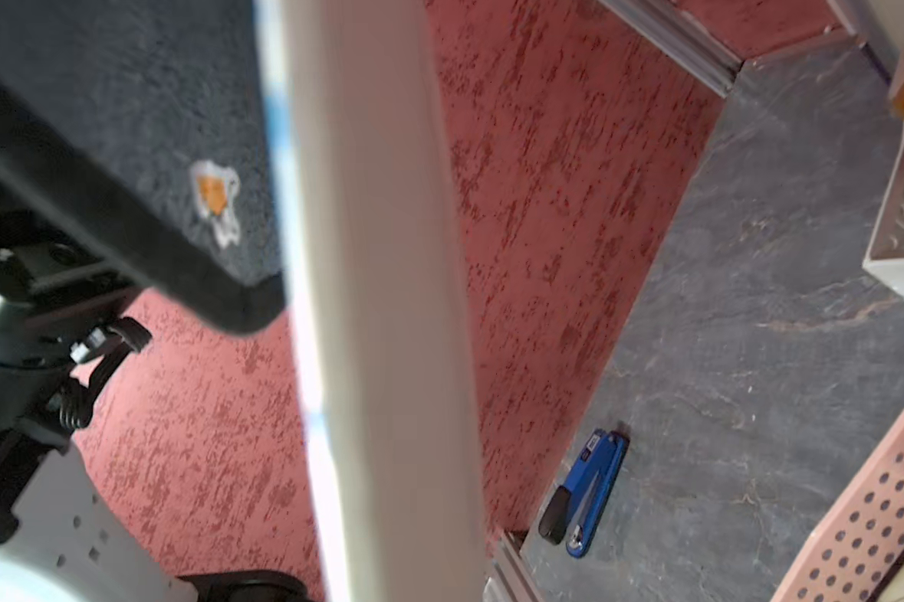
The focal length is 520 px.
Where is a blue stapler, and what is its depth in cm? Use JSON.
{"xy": [576, 508], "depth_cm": 65.5}
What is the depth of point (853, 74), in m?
0.54
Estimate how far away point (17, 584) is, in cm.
25.6
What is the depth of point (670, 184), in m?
0.79
